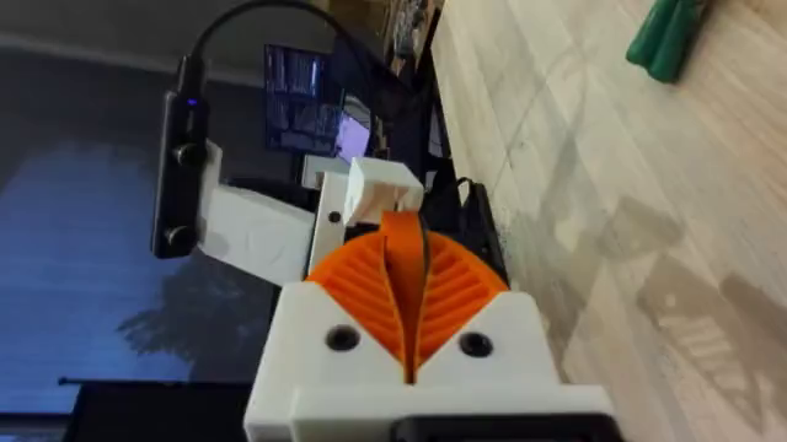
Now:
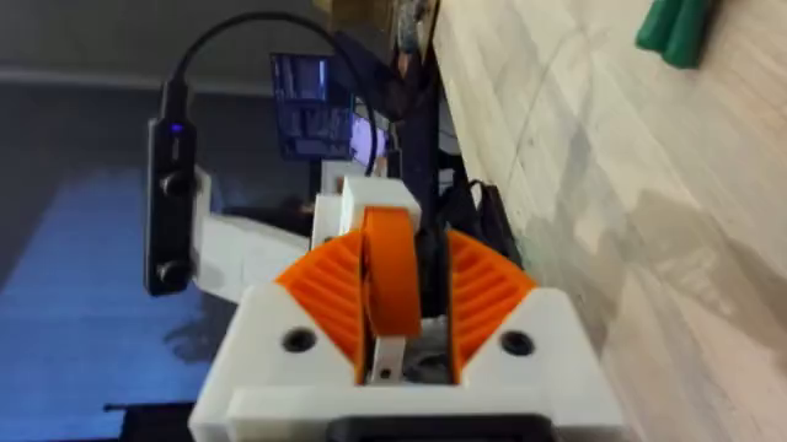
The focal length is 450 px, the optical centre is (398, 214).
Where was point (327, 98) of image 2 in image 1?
[317, 94]
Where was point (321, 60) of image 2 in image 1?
[315, 56]
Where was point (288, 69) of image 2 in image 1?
[281, 61]
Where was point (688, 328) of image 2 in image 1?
[652, 312]
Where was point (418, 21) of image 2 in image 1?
[415, 28]
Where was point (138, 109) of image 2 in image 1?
[123, 87]
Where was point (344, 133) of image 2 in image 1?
[331, 129]
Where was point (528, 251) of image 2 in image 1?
[509, 245]
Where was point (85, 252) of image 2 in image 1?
[54, 227]
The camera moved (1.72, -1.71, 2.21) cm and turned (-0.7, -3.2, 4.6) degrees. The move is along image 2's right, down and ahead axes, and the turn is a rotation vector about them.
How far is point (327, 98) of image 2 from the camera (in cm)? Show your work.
In image 1: (317, 94)
Lens distortion: small
With the camera's turn undone = (317, 94) rotated by (0.7, 3.2, -4.6) degrees = (333, 95)
Parallax in x = 333 − 327 = 6 px, too small to triangulate
Depth ≈ 143.6 cm
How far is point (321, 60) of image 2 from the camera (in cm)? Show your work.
In image 1: (315, 56)
Lens distortion: small
With the camera's turn undone = (315, 56) rotated by (0.7, 3.2, -4.6) degrees = (328, 57)
Parallax in x = 328 − 321 = 7 px, too small to triangulate
Depth ≈ 134.2 cm
